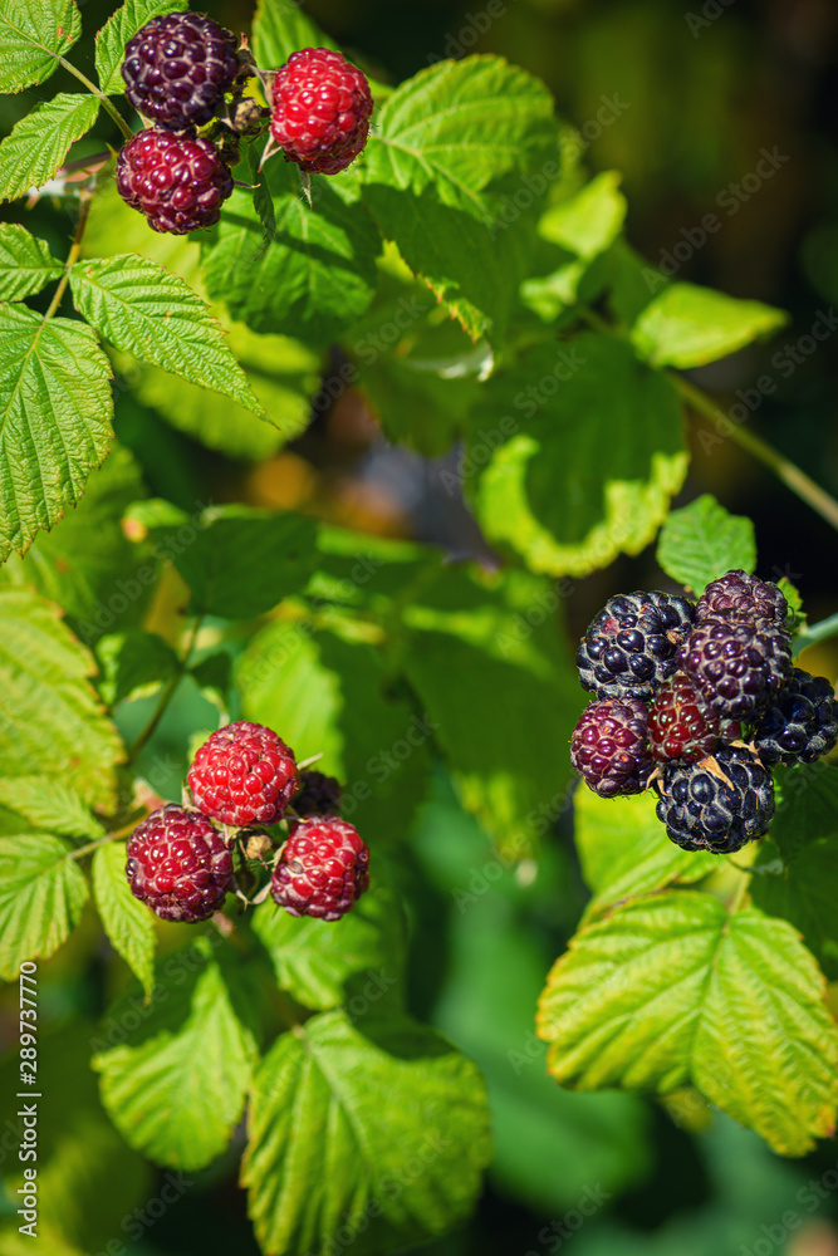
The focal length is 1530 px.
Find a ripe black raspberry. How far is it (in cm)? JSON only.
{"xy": [321, 111], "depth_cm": 15.8}
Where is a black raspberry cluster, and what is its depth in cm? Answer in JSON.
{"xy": [197, 98], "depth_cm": 15.8}
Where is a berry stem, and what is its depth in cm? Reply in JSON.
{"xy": [166, 693], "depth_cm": 20.1}
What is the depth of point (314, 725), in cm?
22.8
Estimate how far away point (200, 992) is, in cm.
19.6
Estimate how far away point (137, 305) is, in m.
0.168
